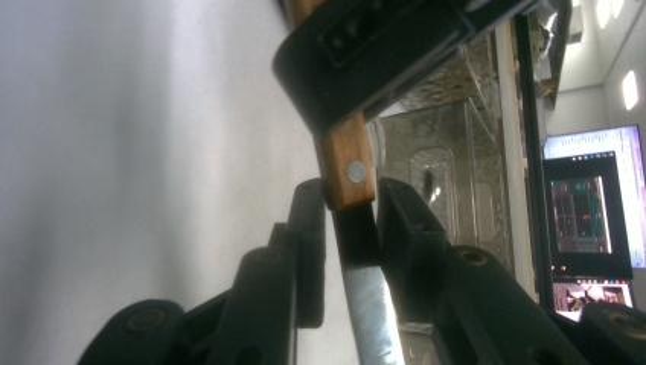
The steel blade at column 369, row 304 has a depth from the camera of 0.084 meters.
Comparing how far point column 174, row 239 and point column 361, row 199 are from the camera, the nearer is point column 361, row 199.
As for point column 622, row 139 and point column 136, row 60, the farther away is point column 622, row 139.
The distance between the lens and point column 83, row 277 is 0.094 meters.
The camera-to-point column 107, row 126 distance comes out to 0.103 meters.
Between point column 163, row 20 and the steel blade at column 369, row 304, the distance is 0.122 meters.
